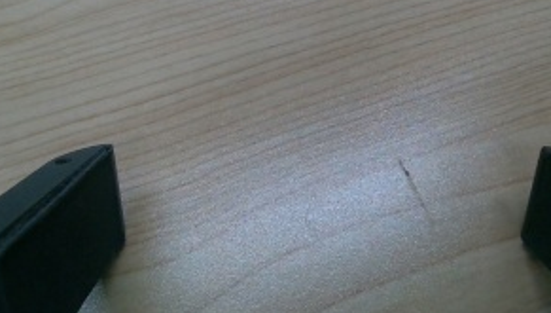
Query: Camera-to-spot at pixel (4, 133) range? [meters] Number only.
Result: 0.111
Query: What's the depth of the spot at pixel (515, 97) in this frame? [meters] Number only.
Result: 0.112
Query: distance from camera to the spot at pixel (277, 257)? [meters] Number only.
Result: 0.096
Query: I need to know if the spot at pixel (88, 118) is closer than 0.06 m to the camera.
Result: no
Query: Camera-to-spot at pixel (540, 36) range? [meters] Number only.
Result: 0.120
